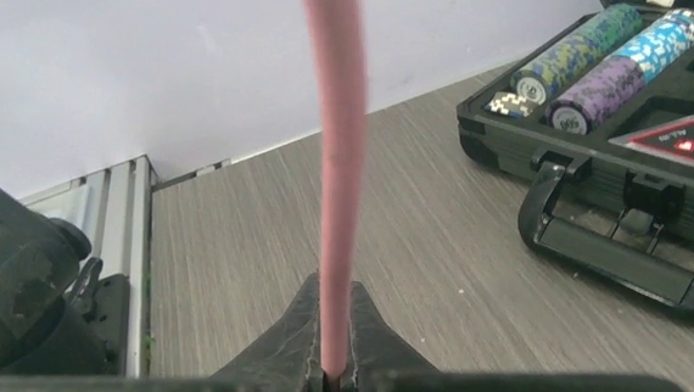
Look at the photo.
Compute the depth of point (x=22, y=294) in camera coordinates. 10.6 in
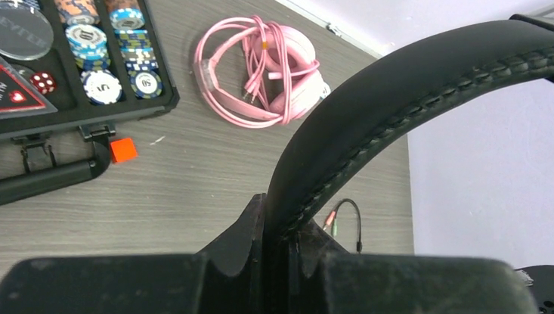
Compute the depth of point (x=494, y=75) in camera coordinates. 2.9 in
